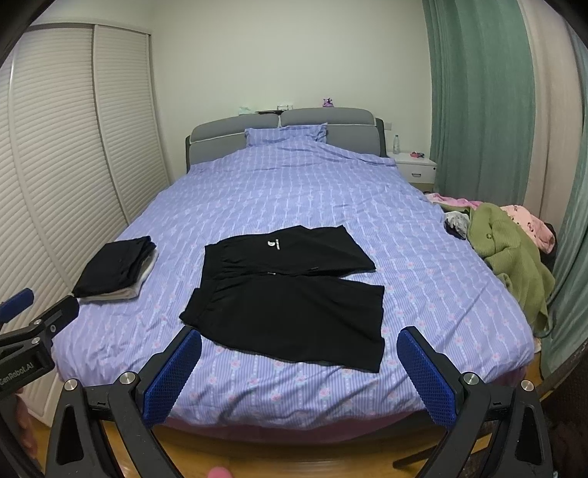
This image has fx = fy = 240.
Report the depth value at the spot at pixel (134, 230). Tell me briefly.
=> 106.5 cm or so.
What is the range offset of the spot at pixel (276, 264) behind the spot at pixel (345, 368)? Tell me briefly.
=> 27.7 cm.
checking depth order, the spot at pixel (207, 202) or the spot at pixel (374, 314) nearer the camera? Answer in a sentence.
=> It looks like the spot at pixel (374, 314) is nearer.
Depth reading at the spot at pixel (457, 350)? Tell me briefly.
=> Approximately 43.4 cm.
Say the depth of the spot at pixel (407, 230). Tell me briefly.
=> 84.6 cm or so.
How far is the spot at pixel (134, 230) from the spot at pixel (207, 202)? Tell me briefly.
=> approx 43.7 cm
